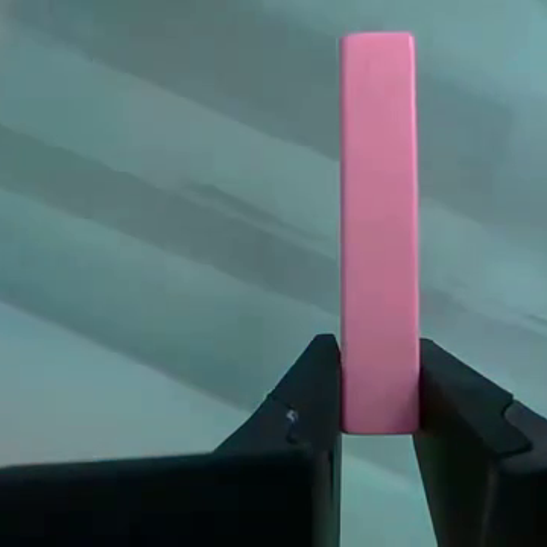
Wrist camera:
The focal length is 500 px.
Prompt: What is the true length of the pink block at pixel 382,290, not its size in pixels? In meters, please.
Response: 0.073 m

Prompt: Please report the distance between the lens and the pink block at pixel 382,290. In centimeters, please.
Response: 8.9 cm

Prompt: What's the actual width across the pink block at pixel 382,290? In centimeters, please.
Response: 1.3 cm

